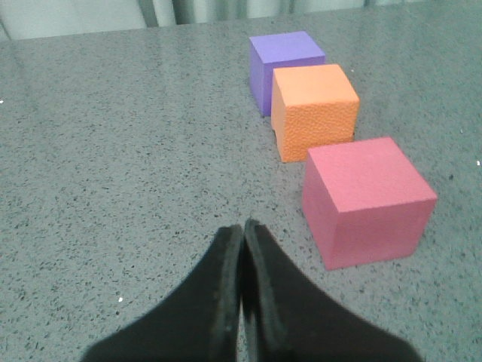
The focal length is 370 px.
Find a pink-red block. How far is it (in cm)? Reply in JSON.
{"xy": [369, 204], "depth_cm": 21.0}
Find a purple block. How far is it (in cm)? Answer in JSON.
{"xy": [287, 49], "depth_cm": 36.2}
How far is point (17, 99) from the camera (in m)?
0.424
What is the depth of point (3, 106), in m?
0.413
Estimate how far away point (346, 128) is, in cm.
30.8
